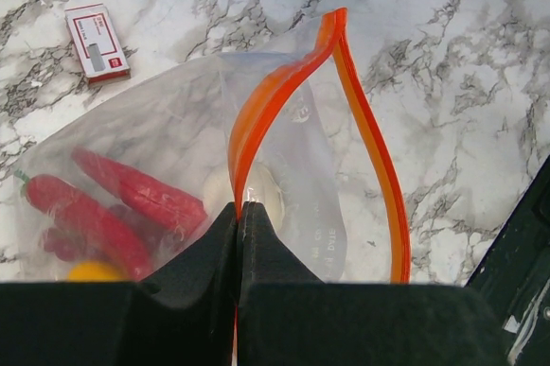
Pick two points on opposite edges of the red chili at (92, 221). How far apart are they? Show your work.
True span ≈ 2.5 cm
Opposite edges: (83, 236), (103, 206)
Span in pixels = √((103 - 83)² + (236 - 206)²) = 36 px
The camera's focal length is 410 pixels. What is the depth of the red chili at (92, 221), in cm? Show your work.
Distance = focal length × true span / span in pixels = 410 × 2.5 / 36 = 28.5 cm
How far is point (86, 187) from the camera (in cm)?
30.4
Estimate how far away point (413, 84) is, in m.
0.452
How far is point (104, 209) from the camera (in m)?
0.291
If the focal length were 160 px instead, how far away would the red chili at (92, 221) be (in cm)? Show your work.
Distance = focal length × true span / span in pixels = 160 × 2.5 / 36 = 11.1 cm
